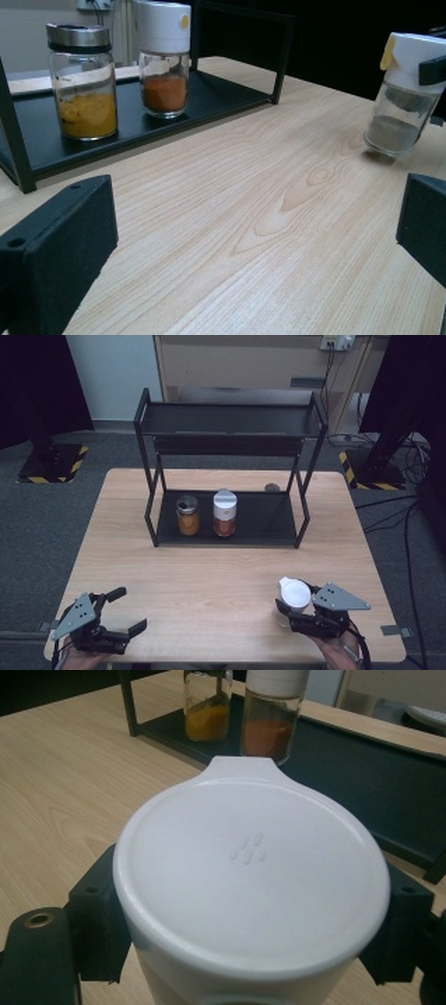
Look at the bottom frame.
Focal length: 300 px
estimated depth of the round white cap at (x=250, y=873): 0.071m
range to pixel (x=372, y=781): 0.365m
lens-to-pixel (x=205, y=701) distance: 0.368m
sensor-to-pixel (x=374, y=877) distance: 0.071m
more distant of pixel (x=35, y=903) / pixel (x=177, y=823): Pixel (x=35, y=903)
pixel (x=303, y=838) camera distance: 0.079m
